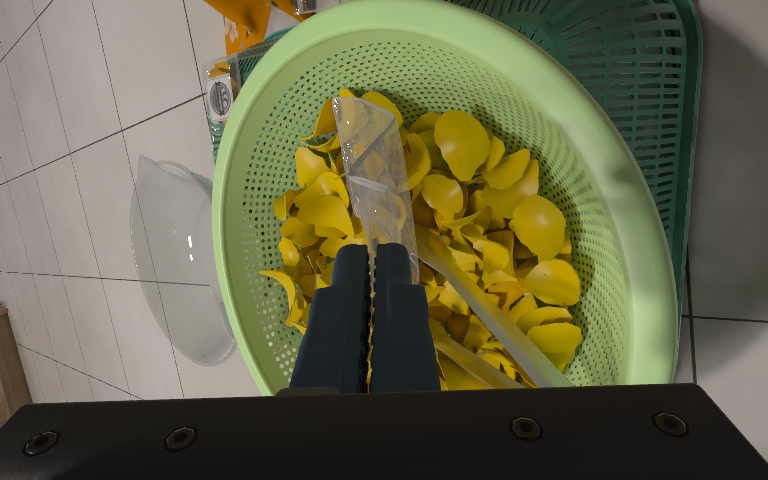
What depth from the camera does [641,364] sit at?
0.190 meters

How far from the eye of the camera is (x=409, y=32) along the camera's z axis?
0.228 m

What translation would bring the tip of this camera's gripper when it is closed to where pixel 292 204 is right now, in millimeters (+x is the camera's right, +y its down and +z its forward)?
(-69, -38, 209)

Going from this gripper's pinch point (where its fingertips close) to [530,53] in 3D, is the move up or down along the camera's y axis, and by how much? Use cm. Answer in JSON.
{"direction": "up", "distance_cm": 8.7}

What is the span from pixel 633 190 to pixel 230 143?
26.4 centimetres

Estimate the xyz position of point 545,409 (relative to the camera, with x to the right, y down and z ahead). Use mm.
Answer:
(25, 26, 71)

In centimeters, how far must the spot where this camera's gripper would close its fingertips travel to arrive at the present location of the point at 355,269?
2.2

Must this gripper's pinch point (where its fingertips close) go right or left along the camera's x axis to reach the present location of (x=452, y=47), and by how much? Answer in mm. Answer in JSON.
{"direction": "right", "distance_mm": 36}

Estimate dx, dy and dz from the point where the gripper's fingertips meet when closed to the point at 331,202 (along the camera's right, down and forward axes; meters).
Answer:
(-0.034, -0.037, 0.170)

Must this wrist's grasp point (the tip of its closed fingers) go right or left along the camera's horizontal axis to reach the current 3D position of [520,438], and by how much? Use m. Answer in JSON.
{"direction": "right", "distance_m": 0.023}

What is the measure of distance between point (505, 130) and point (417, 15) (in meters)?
0.101

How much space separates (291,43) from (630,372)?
0.811ft

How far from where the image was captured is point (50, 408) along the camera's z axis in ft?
0.247

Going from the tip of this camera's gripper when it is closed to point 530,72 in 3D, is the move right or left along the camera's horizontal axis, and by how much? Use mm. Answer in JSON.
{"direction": "right", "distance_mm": 65}

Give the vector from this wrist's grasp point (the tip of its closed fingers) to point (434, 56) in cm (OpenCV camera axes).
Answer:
(3.1, -10.9, 8.7)

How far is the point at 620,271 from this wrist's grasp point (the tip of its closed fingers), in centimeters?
11.6

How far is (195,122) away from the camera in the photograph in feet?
2.381

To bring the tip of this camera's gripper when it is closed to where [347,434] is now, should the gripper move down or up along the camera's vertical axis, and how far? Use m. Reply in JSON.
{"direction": "down", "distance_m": 0.018}

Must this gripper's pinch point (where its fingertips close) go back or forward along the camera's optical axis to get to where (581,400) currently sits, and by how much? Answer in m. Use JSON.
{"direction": "back", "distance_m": 0.091}

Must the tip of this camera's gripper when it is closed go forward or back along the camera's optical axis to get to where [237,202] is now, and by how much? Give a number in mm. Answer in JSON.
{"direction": "forward", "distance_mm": 204}
